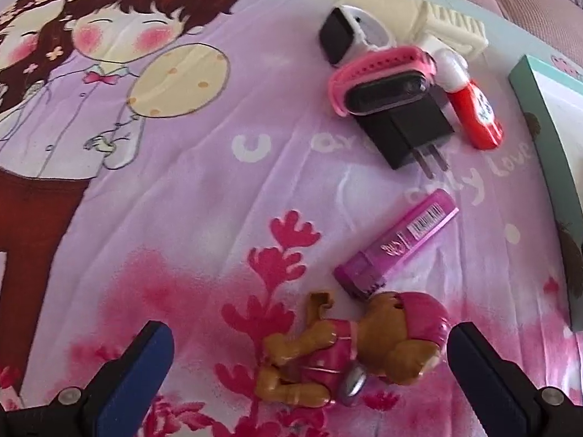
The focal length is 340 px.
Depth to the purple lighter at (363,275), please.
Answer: I'd estimate 14.7 centimetres.
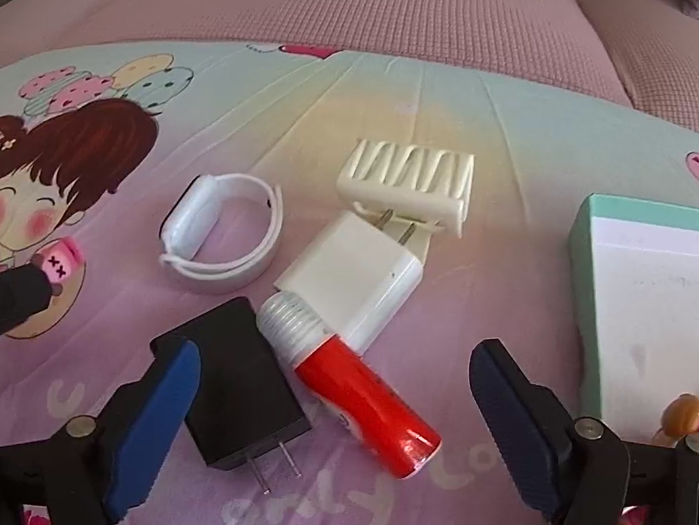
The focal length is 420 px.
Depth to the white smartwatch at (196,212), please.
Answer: I'd estimate 17.3 centimetres.
